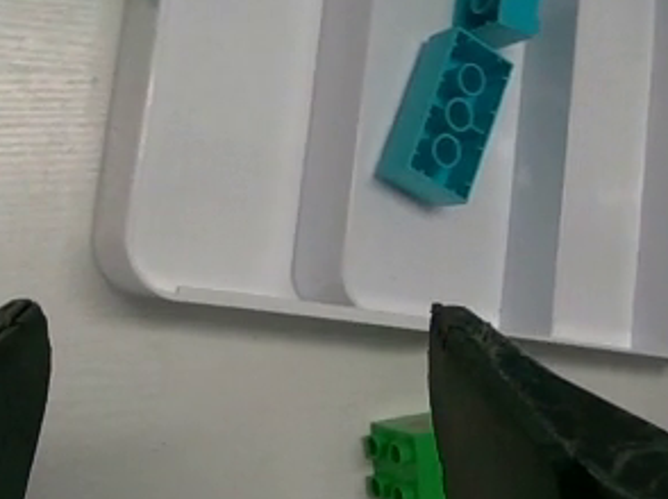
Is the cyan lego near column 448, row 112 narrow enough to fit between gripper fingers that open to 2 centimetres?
no
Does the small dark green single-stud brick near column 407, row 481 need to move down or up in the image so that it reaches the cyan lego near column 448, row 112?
up
